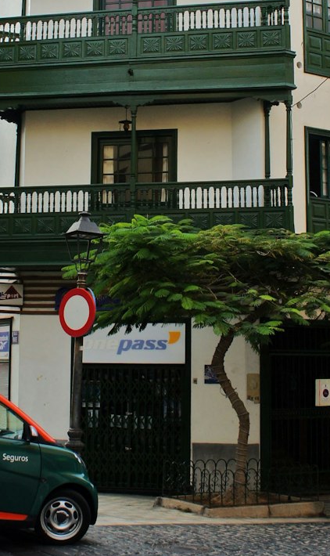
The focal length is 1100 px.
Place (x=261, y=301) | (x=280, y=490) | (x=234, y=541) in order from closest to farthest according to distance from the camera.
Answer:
(x=234, y=541) → (x=261, y=301) → (x=280, y=490)

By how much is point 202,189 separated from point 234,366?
336cm

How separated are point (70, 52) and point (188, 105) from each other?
8.59 feet

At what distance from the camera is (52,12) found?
2275 cm

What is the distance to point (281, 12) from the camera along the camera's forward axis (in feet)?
70.1

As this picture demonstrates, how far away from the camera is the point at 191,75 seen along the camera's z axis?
69.6 feet

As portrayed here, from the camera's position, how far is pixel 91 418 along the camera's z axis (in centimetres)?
2044

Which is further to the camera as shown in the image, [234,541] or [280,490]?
[280,490]

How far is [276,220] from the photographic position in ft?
67.9

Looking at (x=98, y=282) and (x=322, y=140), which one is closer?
(x=98, y=282)

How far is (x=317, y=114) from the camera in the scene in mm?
22446

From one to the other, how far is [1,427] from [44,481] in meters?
0.73

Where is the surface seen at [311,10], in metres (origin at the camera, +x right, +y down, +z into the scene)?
(3.06, -5.53, 22.62)

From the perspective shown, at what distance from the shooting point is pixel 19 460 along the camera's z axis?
1172cm

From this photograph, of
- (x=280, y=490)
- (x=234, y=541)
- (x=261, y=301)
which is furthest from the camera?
(x=280, y=490)

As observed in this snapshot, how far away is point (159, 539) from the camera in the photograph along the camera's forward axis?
13690 millimetres

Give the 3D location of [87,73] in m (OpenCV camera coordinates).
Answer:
(-1.52, -4.05, 21.52)

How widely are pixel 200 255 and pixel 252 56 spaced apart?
5.53 meters

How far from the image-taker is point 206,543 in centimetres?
1370

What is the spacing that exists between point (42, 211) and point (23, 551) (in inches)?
415

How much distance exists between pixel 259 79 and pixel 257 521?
28.1 ft

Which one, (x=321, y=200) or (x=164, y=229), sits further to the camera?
(x=321, y=200)

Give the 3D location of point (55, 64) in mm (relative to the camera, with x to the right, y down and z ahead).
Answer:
(-2171, -4247, 21629)
